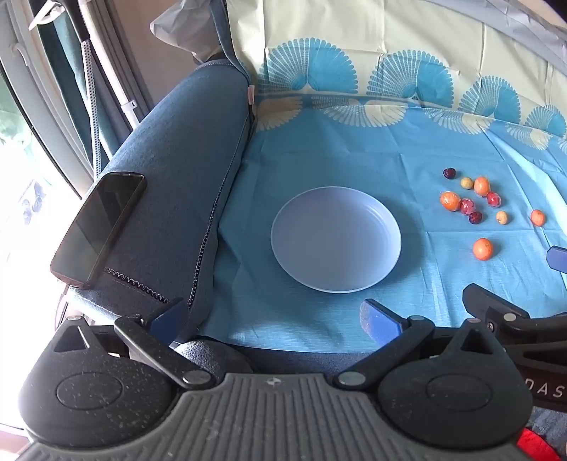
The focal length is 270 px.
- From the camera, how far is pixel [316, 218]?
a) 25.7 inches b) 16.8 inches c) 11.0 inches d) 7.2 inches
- b
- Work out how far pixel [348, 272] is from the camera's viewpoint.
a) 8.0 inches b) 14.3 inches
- b
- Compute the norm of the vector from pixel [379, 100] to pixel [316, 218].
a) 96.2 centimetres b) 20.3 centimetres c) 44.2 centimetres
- c
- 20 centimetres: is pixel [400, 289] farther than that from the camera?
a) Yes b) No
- a
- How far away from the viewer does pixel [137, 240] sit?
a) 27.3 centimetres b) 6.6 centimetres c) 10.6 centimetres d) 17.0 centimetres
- a
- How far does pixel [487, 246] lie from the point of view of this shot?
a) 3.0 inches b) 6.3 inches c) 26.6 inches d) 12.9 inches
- d
